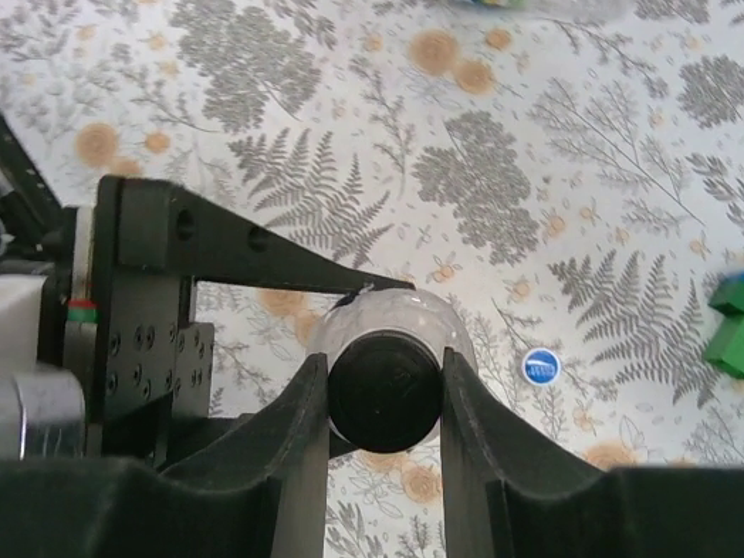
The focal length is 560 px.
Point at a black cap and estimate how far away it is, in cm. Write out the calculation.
Position in the image: (386, 375)
Edge pixels: (386, 331), (386, 452)
Size in pixels = 452 − 331 = 121 px
Physical size ≈ 2.9 cm
Depth = focal length × physical size ÷ size in pixels = 560 × 2.9 ÷ 121 = 13.4 cm
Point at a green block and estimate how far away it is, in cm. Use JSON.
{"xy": [743, 349], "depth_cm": 39.3}
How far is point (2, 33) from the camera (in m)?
0.507
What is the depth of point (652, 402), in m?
0.425
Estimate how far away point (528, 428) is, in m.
0.093
